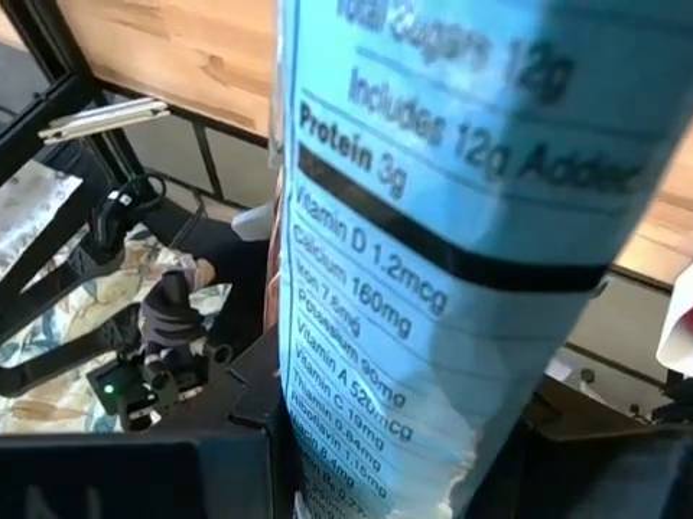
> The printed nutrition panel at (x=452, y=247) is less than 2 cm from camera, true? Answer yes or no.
no
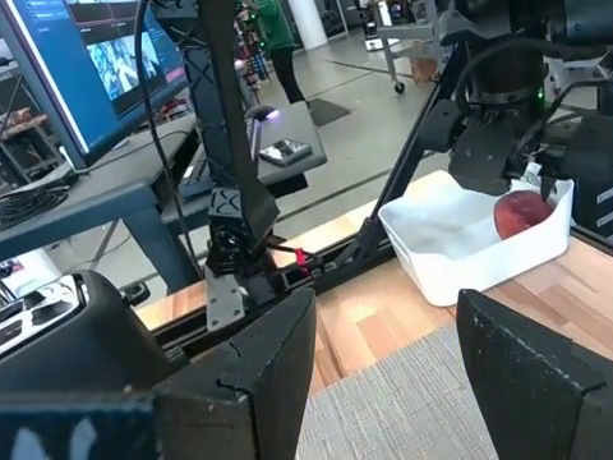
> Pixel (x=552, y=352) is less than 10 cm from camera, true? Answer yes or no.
yes
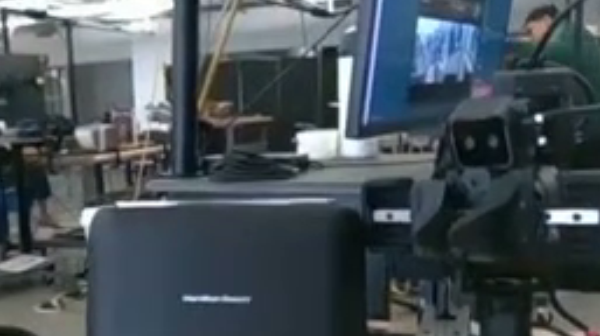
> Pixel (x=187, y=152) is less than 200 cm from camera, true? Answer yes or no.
yes
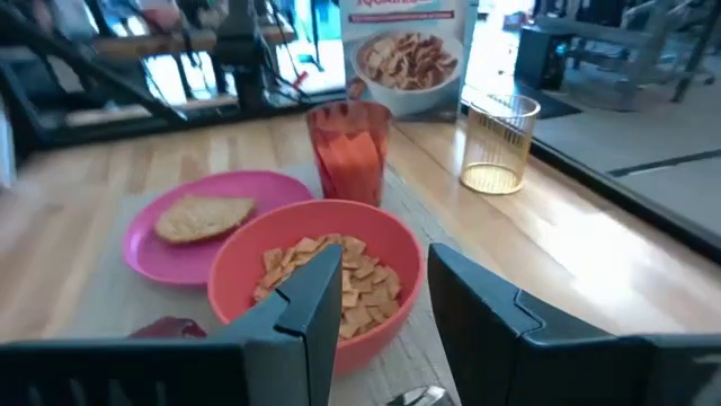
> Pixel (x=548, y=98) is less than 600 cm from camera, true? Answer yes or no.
yes
